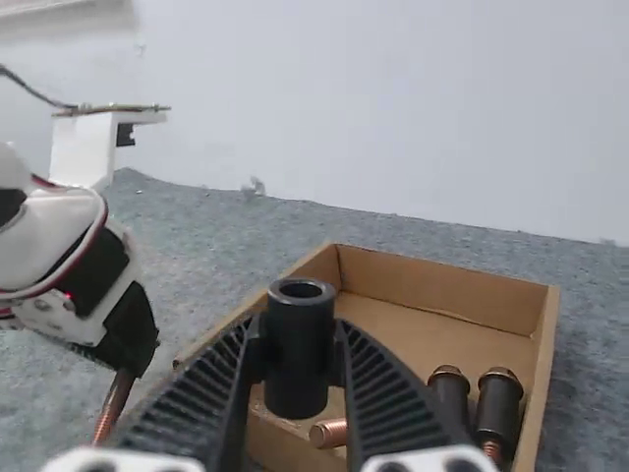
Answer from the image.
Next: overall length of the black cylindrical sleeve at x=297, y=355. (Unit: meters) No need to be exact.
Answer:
Around 0.04 m.
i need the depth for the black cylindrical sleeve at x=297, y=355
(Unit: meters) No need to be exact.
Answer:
Around 0.11 m.
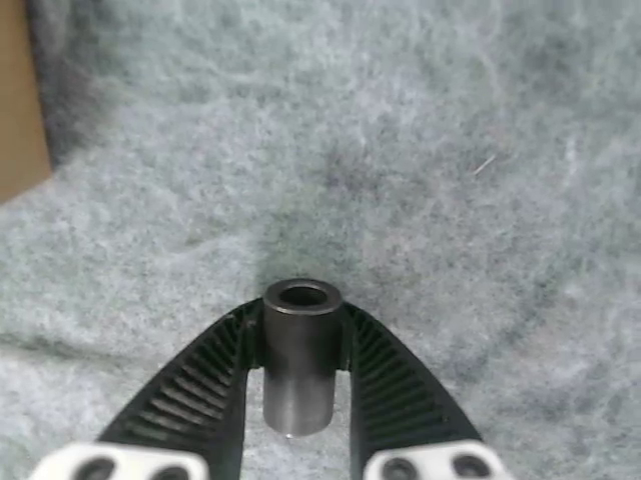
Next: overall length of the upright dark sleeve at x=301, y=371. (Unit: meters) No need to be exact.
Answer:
Around 0.04 m.
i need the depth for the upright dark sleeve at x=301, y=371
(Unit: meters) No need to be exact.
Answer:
Around 0.11 m.
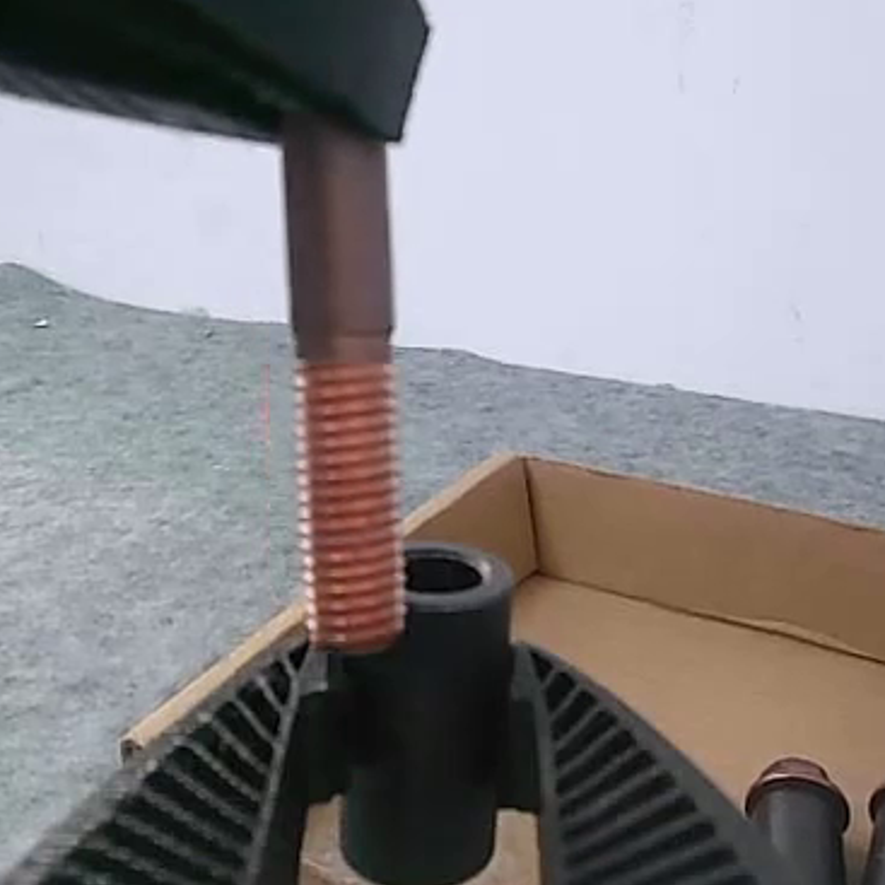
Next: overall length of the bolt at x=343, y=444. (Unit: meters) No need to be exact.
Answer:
Around 0.05 m.
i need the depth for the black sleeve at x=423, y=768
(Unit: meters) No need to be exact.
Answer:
Around 0.11 m.
